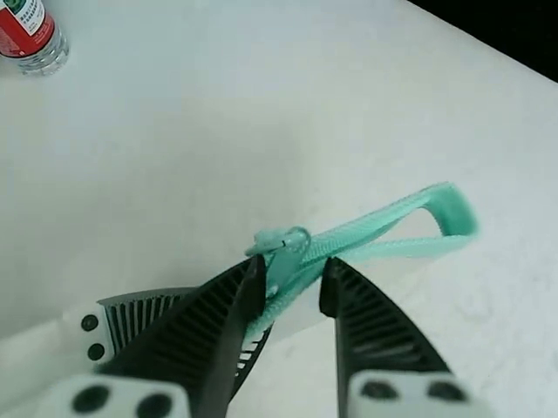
Q1. Compute the depth of the spot at pixel [412, 281] in camera coordinates. Report lengths in centimetres. No need to be exact. Reply in plain English.
A1. About 33 centimeters from the camera.

Q2. Give the depth of the spot at pixel [39, 252] relative to the camera. Report lengths in centimetres. No need to be exact. Reply in plain English.
A2. It's about 34 centimeters away.

Q3. Is it more than 70 centimeters from the camera to the spot at pixel [55, 86]? Write 1 for yes and 0 for no.
A3. 0

Q4. Using depth, how far is the spot at pixel [441, 45] from the spot at pixel [39, 252], in centimetres? No need to be exact. Reply in plain English.
A4. They're about 42 centimeters apart.

Q5. What's the camera depth reading for the spot at pixel [378, 28], in centimetres? No need to be exact. Reply in plain English.
A5. It's roughly 39 centimeters from the lens.

Q6. Report the point-to-point distance between the spot at pixel [412, 281] and the spot at pixel [378, 28]. Report lengths in centimetres. No need to be exact. Reply in plain English.
A6. The distance is about 25 centimeters.

Q7. What's the distance to the spot at pixel [441, 45] from the camera position, in centimetres? No need to be exact. Reply in plain English.
A7. Around 39 centimeters.

